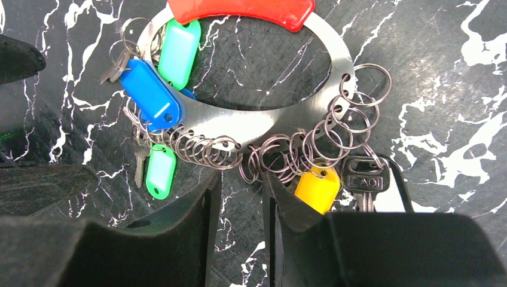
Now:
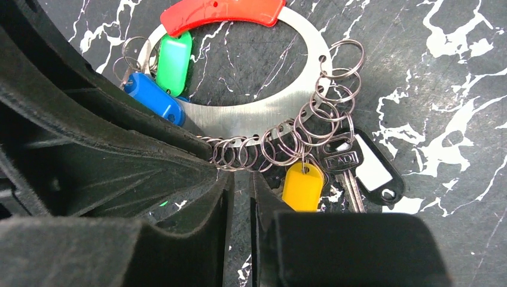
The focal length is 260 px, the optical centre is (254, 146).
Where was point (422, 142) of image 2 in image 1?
[443, 153]
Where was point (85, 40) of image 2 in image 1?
[71, 15]
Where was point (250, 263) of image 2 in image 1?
[254, 258]
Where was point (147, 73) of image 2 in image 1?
[148, 59]
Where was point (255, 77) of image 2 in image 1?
[269, 72]
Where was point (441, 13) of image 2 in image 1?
[482, 17]
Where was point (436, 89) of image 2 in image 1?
[465, 99]
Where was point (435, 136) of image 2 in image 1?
[457, 147]
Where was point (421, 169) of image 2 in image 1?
[438, 179]
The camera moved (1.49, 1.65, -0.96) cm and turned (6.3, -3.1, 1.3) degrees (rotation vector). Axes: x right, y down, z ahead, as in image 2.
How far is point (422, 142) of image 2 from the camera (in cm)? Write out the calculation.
Same point in image 1: (443, 153)
Lens distortion: small
With the camera's turn undone = (443, 153) rotated by (-6.3, 3.1, -1.3) degrees = (468, 178)
Shift in x = 468 − 422 = 46 px
Pixels from centre = 468 − 254 = 214 px
Depth = (focal length × move right − pixels from centre × move ahead) ÷ shift = (260 × 1.49 − 214 × (-0.96)) ÷ 46 = (387.4 − (-205.44)) ÷ 46 = 592.84 ÷ 46 = 12.9 cm
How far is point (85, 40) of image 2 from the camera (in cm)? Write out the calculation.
Same point in image 1: (71, 15)
Lens distortion: small
With the camera's turn undone = (71, 15) rotated by (-6.3, 3.1, -1.3) degrees = (97, 56)
Shift in y = 56 − 40 = 16 px
Pixels from centre = 56 − 146 = -90 px
Depth = (focal length × move down − pixels from centre × move ahead) ÷ shift = (260 × 1.65 − (-90) × (-0.96)) ÷ 16 = (429 − 86.4) ÷ 16 = 342.6 ÷ 16 = 21.4 cm
